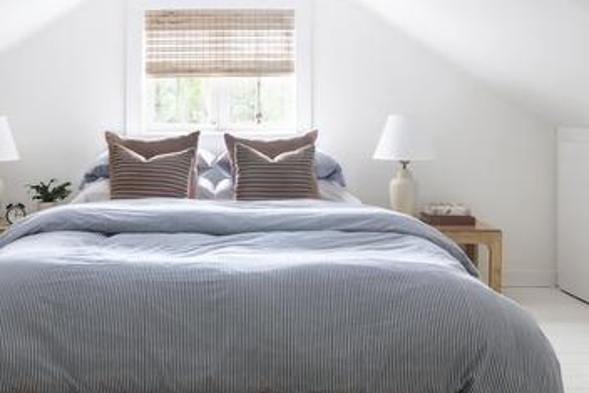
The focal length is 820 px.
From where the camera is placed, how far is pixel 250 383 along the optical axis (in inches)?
89.9

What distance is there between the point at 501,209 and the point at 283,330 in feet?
10.2

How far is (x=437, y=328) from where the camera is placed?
2333mm

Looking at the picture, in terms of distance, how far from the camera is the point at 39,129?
4828mm

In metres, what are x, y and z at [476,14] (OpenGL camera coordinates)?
(0.82, 0.83, -3.77)

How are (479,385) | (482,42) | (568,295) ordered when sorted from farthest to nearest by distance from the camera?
(568,295), (482,42), (479,385)

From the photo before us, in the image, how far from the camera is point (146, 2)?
4.89 metres

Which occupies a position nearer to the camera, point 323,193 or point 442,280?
point 442,280

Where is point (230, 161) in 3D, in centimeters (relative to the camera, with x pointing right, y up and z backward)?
(-36, 20, -451)

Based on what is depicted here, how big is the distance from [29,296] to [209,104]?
9.53 ft

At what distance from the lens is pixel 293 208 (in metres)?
3.61

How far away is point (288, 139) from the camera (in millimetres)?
4521

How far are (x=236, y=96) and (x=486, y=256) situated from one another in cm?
173

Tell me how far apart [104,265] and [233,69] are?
9.01ft

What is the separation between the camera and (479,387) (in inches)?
90.6

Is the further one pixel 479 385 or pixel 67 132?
pixel 67 132

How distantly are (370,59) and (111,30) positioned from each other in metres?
1.59

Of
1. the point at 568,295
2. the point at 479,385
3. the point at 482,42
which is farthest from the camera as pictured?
the point at 568,295

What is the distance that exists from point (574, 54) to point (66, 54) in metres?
2.88

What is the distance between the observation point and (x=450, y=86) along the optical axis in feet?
16.5

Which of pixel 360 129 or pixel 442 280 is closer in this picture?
pixel 442 280

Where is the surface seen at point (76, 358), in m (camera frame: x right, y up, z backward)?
(-0.60, -0.44, -2.24)

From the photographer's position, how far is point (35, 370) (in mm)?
2209
